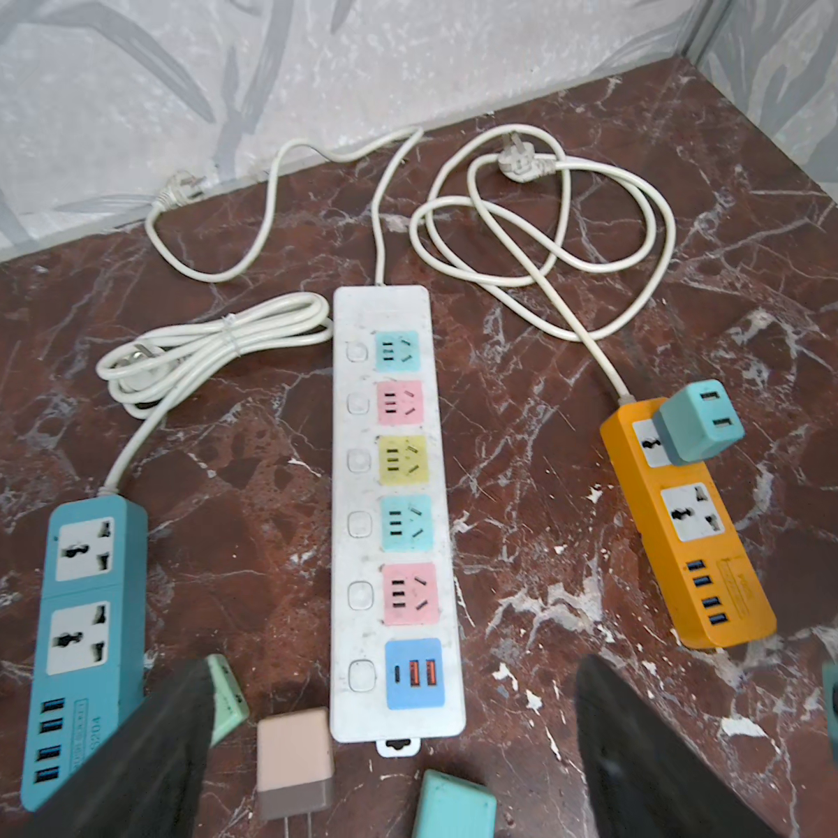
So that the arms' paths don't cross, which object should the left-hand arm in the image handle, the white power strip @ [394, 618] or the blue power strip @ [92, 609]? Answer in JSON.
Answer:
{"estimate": "the blue power strip"}
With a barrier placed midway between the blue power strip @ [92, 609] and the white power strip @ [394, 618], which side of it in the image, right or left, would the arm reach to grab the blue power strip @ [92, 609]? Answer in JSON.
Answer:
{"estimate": "left"}
